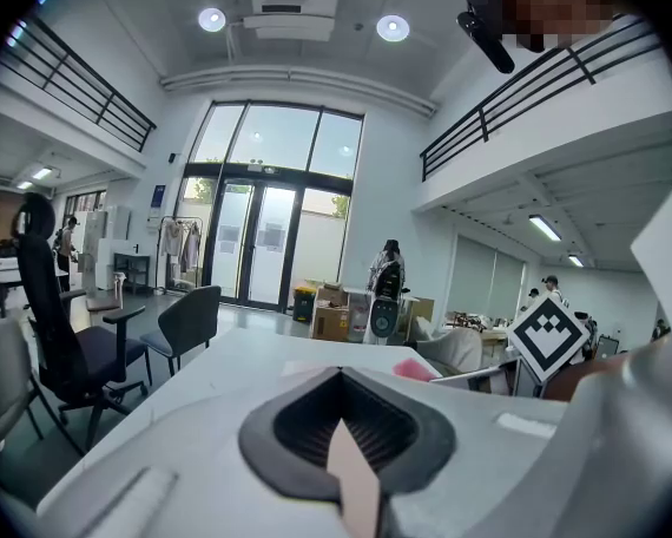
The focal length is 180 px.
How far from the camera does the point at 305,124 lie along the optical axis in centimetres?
308.8

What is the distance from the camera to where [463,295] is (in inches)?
136.83

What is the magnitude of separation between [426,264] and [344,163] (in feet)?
8.212

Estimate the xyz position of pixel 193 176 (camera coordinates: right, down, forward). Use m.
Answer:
(-2.777, -1.864, 2.790)

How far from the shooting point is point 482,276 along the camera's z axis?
3.546 meters

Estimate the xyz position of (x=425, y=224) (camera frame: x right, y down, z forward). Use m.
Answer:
(1.699, -0.865, 3.191)

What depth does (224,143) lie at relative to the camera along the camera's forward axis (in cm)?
288.4

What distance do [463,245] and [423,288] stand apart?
1.431 metres

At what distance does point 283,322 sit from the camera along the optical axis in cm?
268.9

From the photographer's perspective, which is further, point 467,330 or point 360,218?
point 360,218

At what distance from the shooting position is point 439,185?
2377 millimetres

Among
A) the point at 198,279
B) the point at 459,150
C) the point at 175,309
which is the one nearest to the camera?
the point at 175,309

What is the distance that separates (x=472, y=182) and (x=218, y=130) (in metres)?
4.619

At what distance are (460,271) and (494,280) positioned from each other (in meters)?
1.306

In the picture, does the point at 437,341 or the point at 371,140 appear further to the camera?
the point at 371,140

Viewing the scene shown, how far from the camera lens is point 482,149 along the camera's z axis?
5.193 ft

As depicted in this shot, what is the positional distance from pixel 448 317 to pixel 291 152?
15.317ft

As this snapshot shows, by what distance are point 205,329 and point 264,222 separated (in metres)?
2.481

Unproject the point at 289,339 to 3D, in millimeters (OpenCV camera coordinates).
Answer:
(-164, 244, 585)

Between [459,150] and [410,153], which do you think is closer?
[459,150]

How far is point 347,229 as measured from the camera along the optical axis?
121.67 inches

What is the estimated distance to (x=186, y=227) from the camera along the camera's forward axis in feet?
8.271

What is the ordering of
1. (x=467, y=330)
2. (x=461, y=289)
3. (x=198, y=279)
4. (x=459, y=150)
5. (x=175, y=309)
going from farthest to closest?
1. (x=461, y=289)
2. (x=198, y=279)
3. (x=459, y=150)
4. (x=467, y=330)
5. (x=175, y=309)
